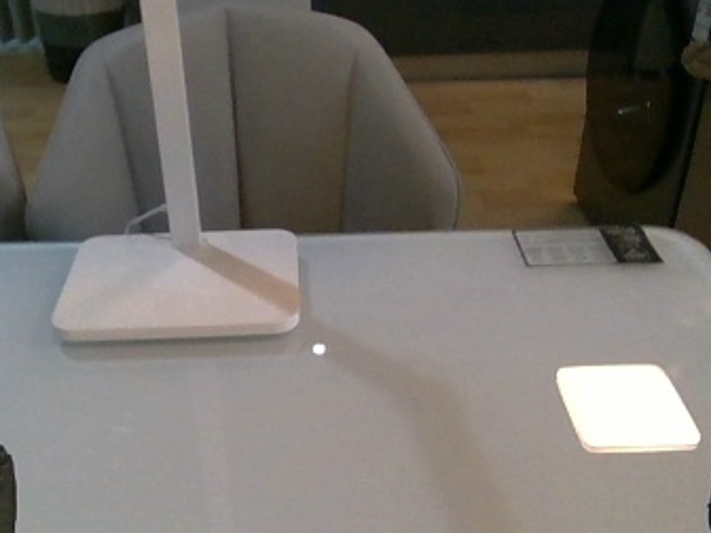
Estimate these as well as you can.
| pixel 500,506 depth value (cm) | 59.0 |
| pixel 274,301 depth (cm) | 77.2 |
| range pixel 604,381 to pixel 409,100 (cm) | 45.5 |
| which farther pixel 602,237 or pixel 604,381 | pixel 602,237 |
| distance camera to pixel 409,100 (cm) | 103.0 |
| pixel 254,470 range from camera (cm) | 61.3 |
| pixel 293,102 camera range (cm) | 103.5 |
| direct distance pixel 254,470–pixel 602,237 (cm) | 50.3 |
